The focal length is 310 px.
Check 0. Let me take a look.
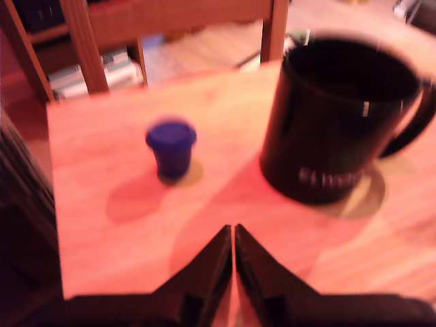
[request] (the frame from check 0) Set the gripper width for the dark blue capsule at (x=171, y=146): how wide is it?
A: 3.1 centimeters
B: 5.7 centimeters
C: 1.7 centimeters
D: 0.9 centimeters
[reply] A: 3.1 centimeters
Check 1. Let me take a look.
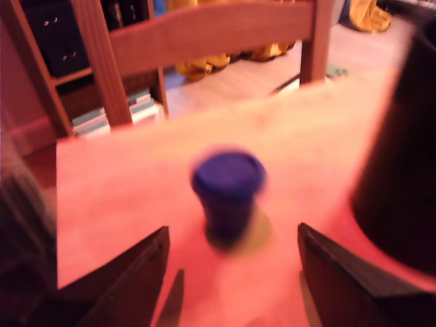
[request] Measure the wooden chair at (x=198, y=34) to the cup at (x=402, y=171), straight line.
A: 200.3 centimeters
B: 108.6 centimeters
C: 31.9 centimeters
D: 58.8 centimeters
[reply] C: 31.9 centimeters
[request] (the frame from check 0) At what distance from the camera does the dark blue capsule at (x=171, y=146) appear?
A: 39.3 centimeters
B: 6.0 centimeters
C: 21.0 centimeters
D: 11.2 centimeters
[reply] C: 21.0 centimeters
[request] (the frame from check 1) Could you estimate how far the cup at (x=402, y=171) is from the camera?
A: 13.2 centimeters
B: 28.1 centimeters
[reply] A: 13.2 centimeters
